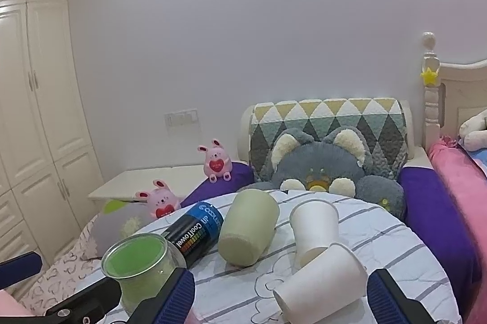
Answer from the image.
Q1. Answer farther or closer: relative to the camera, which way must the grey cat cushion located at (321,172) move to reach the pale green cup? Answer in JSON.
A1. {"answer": "closer"}

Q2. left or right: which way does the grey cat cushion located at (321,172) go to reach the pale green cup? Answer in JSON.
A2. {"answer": "left"}

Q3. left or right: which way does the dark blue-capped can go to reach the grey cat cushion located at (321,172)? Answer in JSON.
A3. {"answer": "right"}

